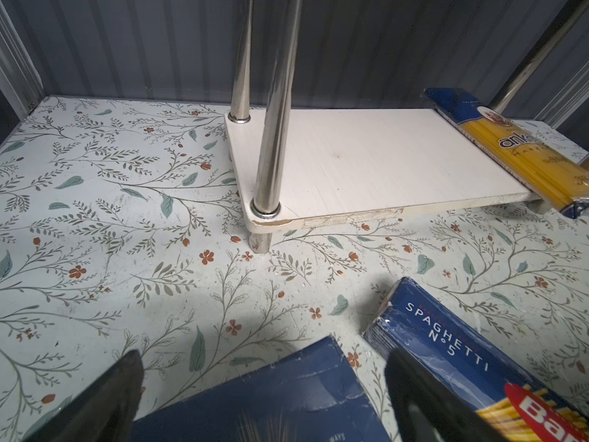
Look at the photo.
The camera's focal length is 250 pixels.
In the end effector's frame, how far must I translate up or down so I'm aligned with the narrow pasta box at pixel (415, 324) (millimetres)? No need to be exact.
down by 83
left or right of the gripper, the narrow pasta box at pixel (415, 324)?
right
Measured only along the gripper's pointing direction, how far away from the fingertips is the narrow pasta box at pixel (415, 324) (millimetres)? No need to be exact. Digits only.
92
